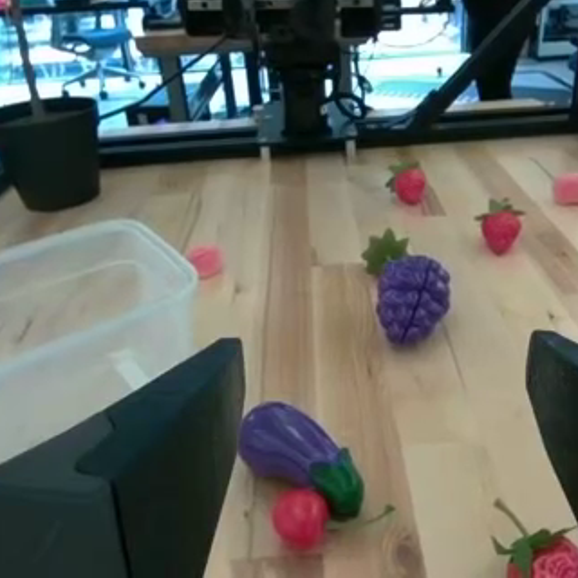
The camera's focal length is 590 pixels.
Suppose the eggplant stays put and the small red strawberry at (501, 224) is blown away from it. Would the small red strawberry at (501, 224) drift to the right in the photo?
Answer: yes
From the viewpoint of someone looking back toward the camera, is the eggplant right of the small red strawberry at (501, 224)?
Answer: yes
